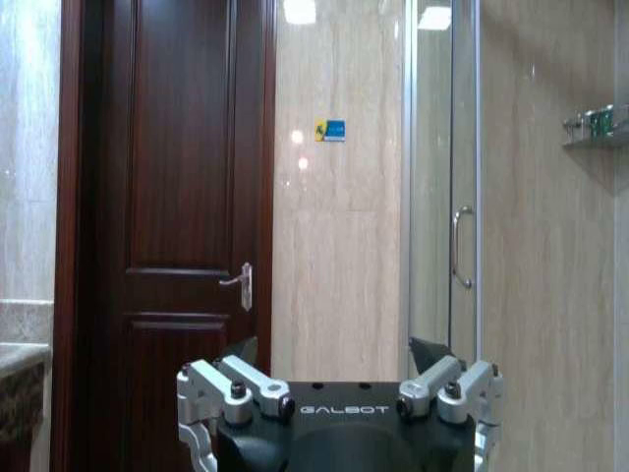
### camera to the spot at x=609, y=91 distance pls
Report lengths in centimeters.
136.7 centimeters

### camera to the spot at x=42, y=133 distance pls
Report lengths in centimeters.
126.2 centimeters

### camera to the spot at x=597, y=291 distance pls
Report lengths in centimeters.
135.0 centimeters

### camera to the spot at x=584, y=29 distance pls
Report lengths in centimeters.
137.3 centimeters

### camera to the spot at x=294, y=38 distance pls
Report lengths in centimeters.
132.9 centimeters

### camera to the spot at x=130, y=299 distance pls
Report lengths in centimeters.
134.7 centimeters

